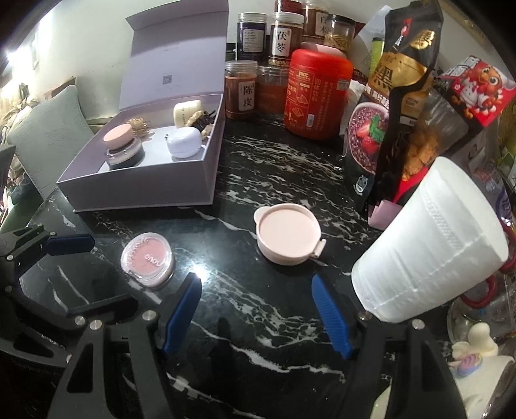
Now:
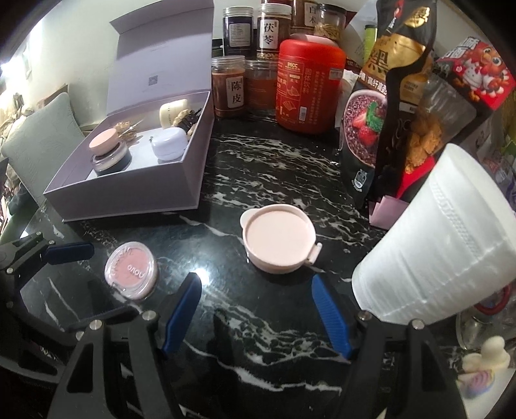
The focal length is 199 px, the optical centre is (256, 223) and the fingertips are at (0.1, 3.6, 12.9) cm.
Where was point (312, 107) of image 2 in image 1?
[319, 115]
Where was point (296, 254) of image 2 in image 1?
[303, 249]
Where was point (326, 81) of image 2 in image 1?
[334, 91]
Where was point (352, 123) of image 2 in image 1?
[356, 133]
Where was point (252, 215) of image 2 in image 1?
[264, 212]
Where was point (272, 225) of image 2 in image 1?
[282, 222]
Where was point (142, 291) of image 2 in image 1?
[159, 278]
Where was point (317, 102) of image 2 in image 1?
[324, 110]
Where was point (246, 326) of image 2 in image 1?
[257, 312]
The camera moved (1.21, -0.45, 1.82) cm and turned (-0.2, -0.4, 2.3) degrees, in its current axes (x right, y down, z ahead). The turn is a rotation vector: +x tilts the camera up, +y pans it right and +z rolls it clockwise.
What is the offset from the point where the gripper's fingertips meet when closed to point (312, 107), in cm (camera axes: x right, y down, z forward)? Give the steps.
Same point in image 1: (319, 115)
Lens distortion: too large to triangulate
Estimated depth ≈ 24.7 cm
Right of the camera ≈ 8.2 cm
Down from the camera ≈ -16.9 cm
Offset = (right, down, depth) − fingertips = (8.2, -16.9, 24.7) − (0.1, 3.6, 12.9) = (8.1, -20.5, 11.8) cm
Between the fingers? no
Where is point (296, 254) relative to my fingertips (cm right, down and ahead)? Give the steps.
Same point in image 1: (303, 249)
Lens distortion: small
Without the rotation = (303, 249) rotated by (0.2, 0.4, -2.3) degrees = (305, 246)
Parallax in x = 305 − 296 = 9 px, too small to triangulate
Estimated depth ≈ 14.4 cm
Right of the camera = (x − centre x) × depth ÷ focal length = (296 − 256) × 14.4 ÷ 199 = 2.9 cm
Down from the camera = (y − centre y) × depth ÷ focal length = (254 − 223) × 14.4 ÷ 199 = 2.2 cm
Offset = (right, down, depth) − fingertips = (2.9, 2.2, 14.4) − (0.1, 3.6, 12.9) = (2.8, -1.4, 1.5) cm
Between the fingers? no
